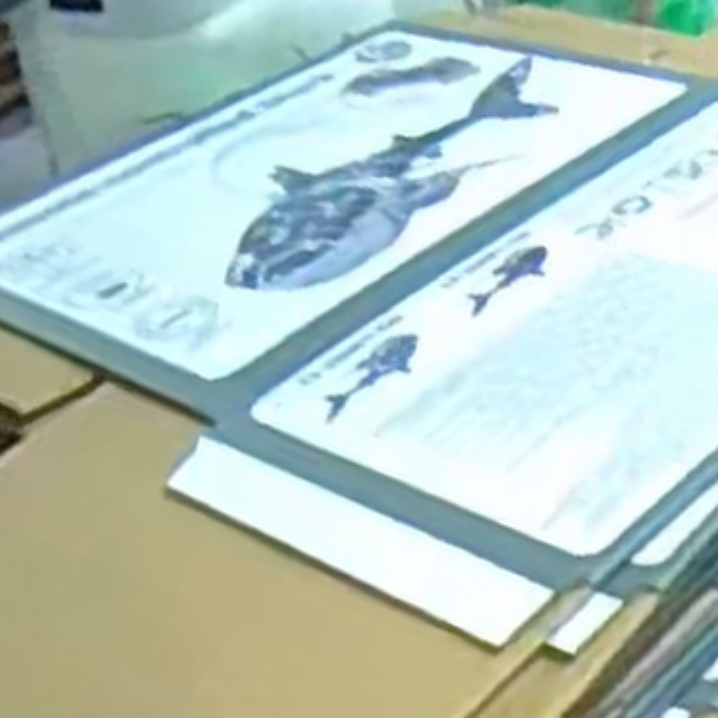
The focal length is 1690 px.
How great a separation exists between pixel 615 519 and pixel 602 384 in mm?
45

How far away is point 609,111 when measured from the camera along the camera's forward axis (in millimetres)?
468

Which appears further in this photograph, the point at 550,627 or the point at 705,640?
the point at 705,640

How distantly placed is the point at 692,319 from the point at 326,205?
0.401ft

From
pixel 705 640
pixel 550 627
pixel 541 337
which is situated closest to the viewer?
pixel 550 627

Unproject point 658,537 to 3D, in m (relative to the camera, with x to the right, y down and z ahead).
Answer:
(0.055, 0.033, 0.311)

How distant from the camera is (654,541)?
0.310m

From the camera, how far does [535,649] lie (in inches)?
11.53

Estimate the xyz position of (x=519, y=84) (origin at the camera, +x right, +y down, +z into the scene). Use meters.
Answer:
(0.047, -0.081, 0.496)

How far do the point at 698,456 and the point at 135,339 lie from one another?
0.477ft

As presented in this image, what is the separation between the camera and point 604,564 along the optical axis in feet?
0.995

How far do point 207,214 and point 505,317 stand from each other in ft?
0.345

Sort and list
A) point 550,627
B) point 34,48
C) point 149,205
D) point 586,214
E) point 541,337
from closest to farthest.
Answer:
point 550,627, point 541,337, point 586,214, point 149,205, point 34,48

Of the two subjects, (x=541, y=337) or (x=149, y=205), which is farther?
(x=149, y=205)

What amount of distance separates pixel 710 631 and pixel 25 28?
0.407 m

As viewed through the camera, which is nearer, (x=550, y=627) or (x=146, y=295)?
(x=550, y=627)

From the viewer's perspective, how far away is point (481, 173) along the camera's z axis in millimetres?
450

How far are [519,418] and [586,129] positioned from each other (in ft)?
0.474

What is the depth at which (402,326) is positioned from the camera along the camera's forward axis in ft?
1.264

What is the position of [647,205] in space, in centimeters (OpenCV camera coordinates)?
(7.1, -3.8, 41.4)

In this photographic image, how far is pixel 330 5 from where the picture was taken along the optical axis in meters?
0.648

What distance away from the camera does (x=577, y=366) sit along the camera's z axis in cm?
35.5

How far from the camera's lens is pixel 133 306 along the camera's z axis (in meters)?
0.415
